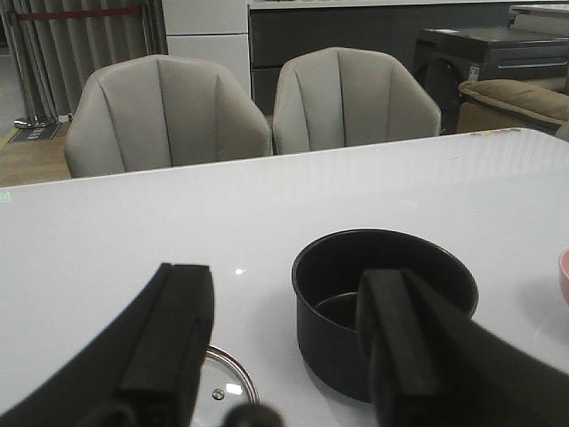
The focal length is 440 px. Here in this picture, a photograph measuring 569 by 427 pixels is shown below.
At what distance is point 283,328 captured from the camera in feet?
1.55

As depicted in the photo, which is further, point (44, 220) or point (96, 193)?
point (96, 193)

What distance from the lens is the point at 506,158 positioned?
35.61 inches

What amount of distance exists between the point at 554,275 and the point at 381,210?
25.3 centimetres

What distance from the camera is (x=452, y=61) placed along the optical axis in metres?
2.02

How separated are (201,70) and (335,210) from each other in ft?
1.94

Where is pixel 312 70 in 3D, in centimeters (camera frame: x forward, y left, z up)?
(118.6, -7.5, 33.7)

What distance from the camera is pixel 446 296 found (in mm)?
443

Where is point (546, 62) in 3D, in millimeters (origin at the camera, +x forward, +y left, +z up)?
(1938, -1144, 581)

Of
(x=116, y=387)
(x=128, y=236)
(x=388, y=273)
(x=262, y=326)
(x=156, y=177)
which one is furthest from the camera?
(x=156, y=177)

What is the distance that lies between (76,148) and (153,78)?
0.859ft

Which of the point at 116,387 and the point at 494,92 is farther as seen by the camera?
the point at 494,92

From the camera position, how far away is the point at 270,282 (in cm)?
54.3

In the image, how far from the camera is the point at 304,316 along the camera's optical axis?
0.38 meters

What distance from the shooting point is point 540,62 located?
6.330 ft

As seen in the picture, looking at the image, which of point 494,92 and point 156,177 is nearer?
point 156,177

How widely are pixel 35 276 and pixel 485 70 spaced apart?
186.4 centimetres

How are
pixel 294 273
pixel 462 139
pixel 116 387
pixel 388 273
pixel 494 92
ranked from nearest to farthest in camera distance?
pixel 116 387, pixel 388 273, pixel 294 273, pixel 462 139, pixel 494 92

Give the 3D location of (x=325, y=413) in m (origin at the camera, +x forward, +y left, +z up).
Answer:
(0.384, -0.036, -0.189)

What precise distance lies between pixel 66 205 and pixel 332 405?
0.56 m

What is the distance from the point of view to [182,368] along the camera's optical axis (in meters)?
0.08

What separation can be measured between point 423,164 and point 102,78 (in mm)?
742

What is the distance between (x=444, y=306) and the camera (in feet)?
0.31
